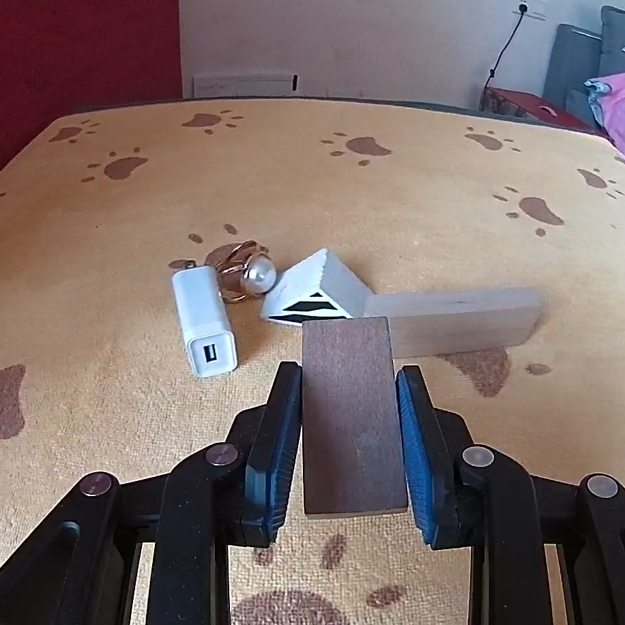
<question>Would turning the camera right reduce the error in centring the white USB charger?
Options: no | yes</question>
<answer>no</answer>
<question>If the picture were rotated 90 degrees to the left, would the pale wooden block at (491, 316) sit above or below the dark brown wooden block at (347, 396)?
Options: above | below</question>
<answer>above</answer>
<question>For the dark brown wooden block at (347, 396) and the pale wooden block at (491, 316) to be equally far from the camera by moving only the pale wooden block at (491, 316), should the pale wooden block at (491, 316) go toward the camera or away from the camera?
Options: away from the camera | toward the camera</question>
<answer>toward the camera</answer>
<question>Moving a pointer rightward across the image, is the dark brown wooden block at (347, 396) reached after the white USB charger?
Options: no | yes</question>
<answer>yes</answer>
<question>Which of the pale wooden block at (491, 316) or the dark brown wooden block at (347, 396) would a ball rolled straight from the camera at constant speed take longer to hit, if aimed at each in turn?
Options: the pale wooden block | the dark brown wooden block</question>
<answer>the pale wooden block</answer>
